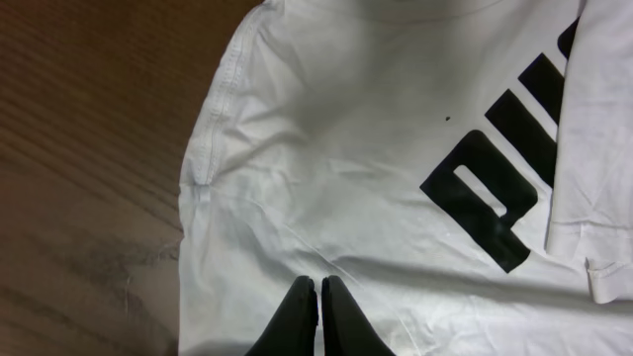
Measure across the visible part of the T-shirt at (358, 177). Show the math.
Actual size: about 22.1 cm
Opposite edges: (182, 177), (553, 177)
Apparent size = 553 - 182 = 371 px
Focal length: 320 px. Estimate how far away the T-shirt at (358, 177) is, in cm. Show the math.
Depth = focal length * actual size / apparent size = 320 * 22.1 / 371 = 19.1 cm
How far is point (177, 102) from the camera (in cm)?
17.8
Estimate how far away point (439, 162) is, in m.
0.190
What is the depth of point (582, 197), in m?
0.196
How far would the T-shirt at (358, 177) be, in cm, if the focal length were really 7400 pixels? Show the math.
Depth = focal length * actual size / apparent size = 7400 * 22.1 / 371 = 440.8 cm
